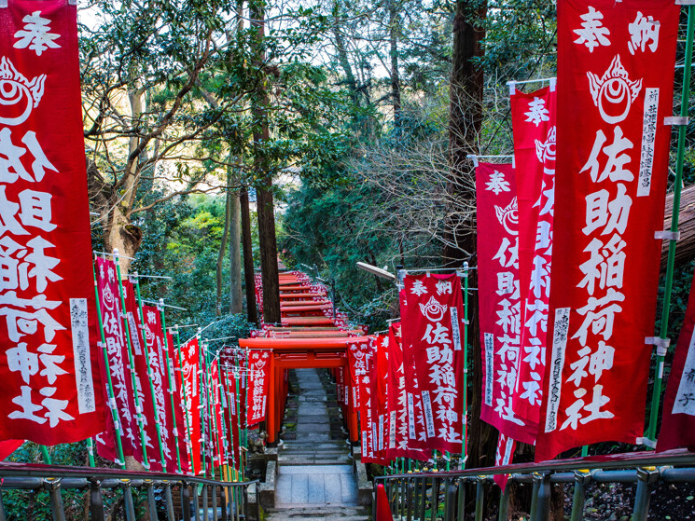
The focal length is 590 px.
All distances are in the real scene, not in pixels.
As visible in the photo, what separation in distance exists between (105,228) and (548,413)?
7.68 m

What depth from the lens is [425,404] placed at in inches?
301

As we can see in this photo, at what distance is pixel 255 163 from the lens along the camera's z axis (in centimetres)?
1026

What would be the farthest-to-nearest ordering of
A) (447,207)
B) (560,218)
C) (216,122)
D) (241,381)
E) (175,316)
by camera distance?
1. (175,316)
2. (241,381)
3. (447,207)
4. (216,122)
5. (560,218)

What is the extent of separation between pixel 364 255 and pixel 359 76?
7.33m

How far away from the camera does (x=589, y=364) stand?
11.6 feet

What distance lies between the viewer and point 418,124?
17.3 meters

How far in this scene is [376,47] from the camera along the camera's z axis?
20.9 m

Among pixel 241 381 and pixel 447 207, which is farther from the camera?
pixel 241 381

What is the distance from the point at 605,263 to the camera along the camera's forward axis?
11.3ft

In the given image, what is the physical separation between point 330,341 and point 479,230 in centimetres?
952

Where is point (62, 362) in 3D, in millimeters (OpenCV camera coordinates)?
(-1691, 602, 3400)

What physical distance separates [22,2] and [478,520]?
5.16m

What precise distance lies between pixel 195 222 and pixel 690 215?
26501mm

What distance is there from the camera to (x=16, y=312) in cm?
327

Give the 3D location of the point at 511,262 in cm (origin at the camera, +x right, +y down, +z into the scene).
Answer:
(161, 2, 592)

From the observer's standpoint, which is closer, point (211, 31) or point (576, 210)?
point (576, 210)

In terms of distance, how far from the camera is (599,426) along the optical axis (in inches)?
141

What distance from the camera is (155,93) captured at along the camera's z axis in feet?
38.9

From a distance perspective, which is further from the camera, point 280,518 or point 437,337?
point 280,518

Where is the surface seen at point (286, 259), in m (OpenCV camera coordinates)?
(-3.02, -0.05, 29.12)

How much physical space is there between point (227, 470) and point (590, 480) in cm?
856

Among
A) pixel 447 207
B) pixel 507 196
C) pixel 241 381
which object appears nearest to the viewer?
pixel 507 196
